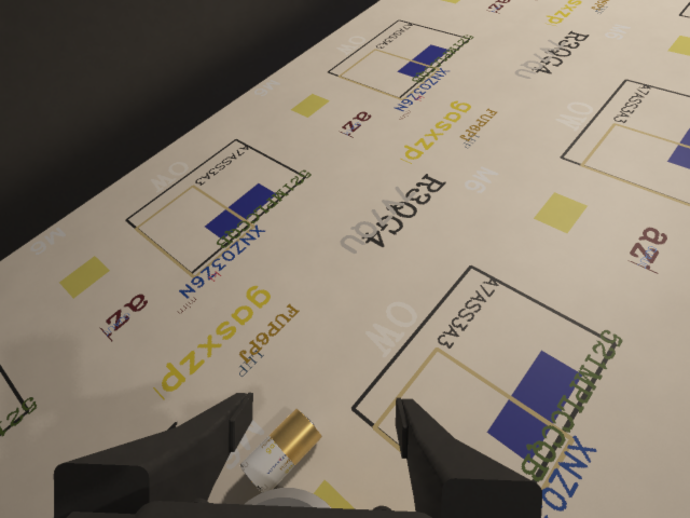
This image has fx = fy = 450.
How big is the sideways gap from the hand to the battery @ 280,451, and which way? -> 0.036 m left
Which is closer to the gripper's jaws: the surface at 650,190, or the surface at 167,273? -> The surface at 167,273
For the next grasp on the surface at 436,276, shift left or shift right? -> Right
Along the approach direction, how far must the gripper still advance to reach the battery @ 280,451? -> About 0.111 m
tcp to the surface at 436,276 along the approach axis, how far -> About 0.214 m
